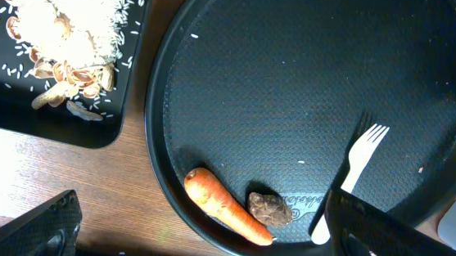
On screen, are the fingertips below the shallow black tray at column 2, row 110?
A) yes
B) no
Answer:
A
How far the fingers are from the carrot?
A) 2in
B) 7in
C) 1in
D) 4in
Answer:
B
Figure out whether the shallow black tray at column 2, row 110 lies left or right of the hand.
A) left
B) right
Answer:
A
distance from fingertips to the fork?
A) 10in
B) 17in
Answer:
A
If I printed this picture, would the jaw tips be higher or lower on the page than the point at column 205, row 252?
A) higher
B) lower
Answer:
A
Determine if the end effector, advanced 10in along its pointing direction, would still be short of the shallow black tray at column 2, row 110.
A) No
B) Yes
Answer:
A
